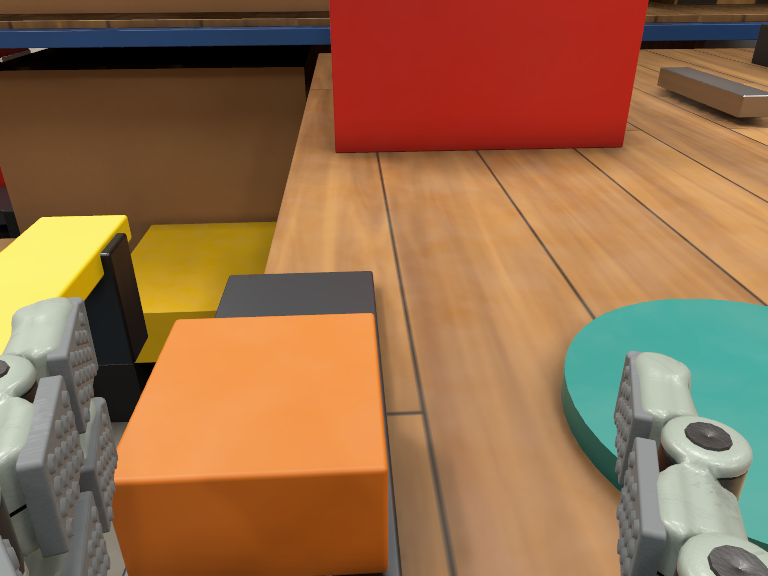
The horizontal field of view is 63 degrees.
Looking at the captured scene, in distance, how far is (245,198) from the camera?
6.240 ft

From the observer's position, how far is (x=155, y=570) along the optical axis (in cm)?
21.2

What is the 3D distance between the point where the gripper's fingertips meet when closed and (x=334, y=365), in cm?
10.4

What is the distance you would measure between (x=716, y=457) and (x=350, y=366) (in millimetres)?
156

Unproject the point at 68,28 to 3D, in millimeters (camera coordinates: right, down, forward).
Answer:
(-808, -664, 1591)

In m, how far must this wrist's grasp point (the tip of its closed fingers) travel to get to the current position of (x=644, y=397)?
0.060

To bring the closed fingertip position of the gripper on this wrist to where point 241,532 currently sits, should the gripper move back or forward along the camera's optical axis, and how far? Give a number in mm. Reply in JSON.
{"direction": "forward", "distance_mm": 62}

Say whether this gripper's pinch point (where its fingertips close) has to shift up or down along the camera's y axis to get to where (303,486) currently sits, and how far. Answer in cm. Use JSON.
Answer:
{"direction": "down", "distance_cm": 4.1}

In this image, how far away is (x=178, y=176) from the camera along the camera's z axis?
73.14 inches

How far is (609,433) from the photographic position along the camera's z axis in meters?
0.281

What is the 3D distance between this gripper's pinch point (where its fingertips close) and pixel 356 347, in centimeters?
11.5

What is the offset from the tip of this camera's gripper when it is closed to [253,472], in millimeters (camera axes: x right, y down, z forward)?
(-36, 36, 52)

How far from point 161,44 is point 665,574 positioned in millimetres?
1730

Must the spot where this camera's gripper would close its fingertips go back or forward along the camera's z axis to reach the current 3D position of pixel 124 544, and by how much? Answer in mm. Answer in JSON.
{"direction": "forward", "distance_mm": 61}

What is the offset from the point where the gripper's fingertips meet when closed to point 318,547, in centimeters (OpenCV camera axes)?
(-1.7, 6.6, 6.7)

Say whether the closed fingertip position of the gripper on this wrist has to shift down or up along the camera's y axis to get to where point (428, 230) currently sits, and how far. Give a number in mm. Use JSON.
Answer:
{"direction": "up", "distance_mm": 71}

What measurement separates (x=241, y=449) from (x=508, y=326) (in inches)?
8.91

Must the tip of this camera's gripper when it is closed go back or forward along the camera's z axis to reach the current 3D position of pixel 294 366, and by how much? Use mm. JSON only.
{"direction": "forward", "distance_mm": 102}

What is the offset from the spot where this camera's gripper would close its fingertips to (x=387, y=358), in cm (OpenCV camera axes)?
(0.7, 1.9, 21.6)

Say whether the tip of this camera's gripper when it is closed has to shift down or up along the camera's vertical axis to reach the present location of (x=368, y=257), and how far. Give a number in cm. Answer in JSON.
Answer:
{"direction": "up", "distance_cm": 4.6}
